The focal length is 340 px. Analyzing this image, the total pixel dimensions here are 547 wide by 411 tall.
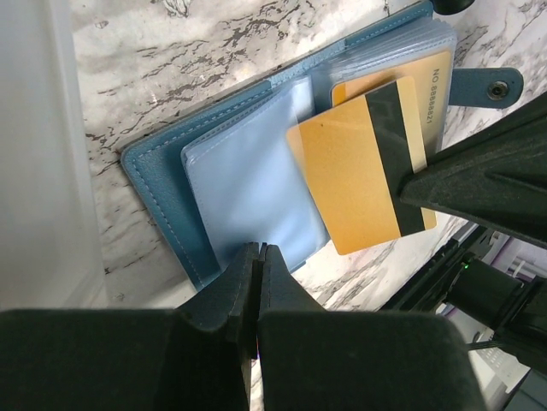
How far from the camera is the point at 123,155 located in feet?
0.336

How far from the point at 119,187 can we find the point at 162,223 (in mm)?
20

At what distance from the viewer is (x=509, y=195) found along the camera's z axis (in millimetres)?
145

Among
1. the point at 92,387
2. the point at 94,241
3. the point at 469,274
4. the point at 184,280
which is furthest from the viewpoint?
the point at 469,274

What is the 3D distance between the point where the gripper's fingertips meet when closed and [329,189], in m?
0.043

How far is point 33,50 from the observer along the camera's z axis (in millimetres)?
80

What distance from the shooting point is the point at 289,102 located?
128 millimetres

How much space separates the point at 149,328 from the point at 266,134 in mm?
104

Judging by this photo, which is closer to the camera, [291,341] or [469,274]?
[291,341]

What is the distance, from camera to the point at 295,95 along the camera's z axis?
13.0cm

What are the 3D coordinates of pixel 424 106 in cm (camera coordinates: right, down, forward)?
(6.5, -4.5, 14.7)

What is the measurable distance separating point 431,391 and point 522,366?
0.980m

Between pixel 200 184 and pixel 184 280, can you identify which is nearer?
pixel 200 184

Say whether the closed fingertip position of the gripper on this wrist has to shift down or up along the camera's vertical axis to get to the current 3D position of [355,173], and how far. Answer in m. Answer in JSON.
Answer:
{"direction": "up", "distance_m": 0.035}

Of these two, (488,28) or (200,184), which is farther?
(488,28)

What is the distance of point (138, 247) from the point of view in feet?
0.399

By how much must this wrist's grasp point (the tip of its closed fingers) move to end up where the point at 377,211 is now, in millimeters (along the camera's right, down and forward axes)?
(57, -18, 18)

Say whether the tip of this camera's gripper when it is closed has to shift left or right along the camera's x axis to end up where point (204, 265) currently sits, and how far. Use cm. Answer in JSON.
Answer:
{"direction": "left", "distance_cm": 2.3}

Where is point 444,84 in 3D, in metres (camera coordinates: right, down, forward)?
(0.072, -0.054, 0.142)

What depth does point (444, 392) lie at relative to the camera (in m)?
0.029

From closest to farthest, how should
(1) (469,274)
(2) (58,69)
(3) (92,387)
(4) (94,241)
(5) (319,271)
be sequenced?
1. (3) (92,387)
2. (2) (58,69)
3. (4) (94,241)
4. (5) (319,271)
5. (1) (469,274)

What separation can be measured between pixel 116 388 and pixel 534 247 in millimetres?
780

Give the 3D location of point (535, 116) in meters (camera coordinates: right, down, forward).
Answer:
(0.105, -0.037, 0.134)

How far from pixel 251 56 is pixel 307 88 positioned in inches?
1.05

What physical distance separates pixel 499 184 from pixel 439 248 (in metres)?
0.234

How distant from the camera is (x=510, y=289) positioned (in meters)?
0.347

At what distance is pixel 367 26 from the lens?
14.4cm
